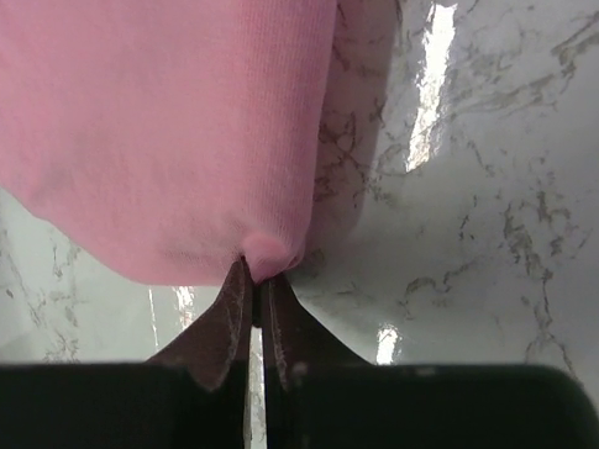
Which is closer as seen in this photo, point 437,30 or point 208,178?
point 437,30

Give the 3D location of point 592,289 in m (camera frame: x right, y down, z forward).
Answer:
(0.058, 0.013, 0.099)

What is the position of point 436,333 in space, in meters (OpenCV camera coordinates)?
(0.034, 0.028, 0.125)

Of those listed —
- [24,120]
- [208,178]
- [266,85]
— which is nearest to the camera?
[266,85]

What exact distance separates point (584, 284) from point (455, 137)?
3.9 cm

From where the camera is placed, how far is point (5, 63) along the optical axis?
0.171m

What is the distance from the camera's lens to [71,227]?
0.184m

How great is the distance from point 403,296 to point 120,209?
0.317 ft

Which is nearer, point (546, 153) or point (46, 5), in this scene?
point (546, 153)

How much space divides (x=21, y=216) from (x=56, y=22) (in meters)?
0.153

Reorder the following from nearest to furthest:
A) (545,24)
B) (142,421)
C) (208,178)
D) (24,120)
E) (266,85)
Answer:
(142,421) < (545,24) < (266,85) < (208,178) < (24,120)

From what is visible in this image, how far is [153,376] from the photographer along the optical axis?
0.110 ft

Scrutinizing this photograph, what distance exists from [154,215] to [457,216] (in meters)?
0.091

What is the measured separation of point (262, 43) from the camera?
0.102 metres

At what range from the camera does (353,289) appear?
13.6 centimetres

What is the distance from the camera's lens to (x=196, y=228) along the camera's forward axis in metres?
0.142

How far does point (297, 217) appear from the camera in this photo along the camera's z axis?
12.5 cm

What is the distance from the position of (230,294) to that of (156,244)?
52 millimetres

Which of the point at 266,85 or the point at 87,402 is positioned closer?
the point at 87,402

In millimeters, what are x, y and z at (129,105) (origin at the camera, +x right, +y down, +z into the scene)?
(-52, -36, 142)

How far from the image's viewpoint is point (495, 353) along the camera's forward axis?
11.8 centimetres

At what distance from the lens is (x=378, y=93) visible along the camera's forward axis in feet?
0.358
